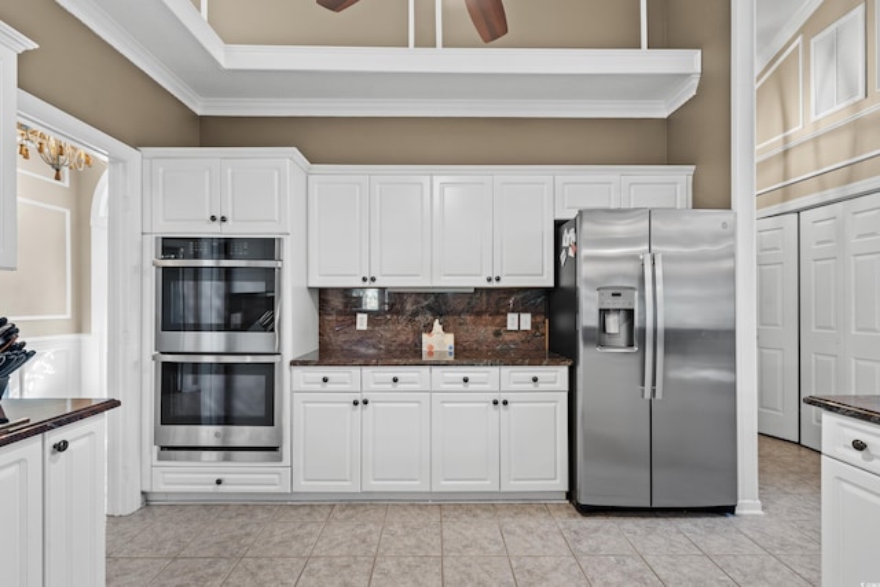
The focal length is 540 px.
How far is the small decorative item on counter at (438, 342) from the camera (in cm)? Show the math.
Opposite edges: (438, 318), (438, 360)
True span ≈ 30.3 cm
Span in pixels = 360 - 318 = 42 px
Depth = focal length · true span / span in pixels = 540 · 30.3 / 42 = 389.6 cm
